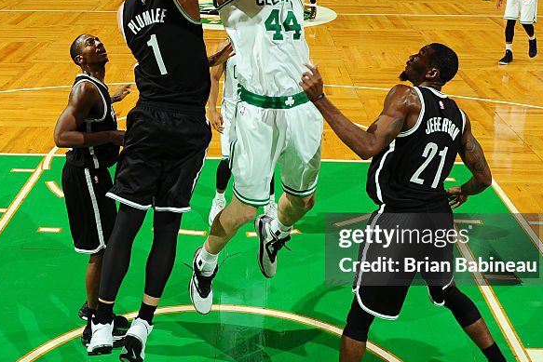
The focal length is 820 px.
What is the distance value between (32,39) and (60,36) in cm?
44

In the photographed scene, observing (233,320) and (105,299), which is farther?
(233,320)

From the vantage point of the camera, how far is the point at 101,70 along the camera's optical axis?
4.33 meters

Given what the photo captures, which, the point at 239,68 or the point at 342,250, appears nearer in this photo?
the point at 239,68

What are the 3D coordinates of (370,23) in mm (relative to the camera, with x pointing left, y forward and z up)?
(-1676, 13990, 2677)

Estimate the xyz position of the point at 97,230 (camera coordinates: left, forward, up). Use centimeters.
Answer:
(94, 441, -27)

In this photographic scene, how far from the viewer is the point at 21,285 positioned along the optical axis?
5339 mm

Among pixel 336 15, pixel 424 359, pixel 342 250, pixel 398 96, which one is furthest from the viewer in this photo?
pixel 336 15

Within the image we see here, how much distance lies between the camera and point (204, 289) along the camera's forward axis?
496cm

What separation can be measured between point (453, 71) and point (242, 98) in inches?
56.7

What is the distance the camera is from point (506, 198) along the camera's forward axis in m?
6.88

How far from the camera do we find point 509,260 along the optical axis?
5867mm

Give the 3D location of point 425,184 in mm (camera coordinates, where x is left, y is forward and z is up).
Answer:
(-715, 3883, -16)

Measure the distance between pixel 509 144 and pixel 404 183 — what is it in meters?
4.60

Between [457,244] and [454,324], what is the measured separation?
1077 mm

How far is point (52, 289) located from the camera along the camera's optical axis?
17.4ft

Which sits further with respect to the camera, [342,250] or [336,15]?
[336,15]

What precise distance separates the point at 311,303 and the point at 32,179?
306cm

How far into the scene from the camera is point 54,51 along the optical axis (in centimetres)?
1167

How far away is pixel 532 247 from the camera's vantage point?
605 cm

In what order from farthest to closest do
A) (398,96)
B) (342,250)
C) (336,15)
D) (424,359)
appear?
(336,15)
(342,250)
(424,359)
(398,96)

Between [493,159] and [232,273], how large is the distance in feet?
10.8

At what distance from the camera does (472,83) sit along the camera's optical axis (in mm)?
10314
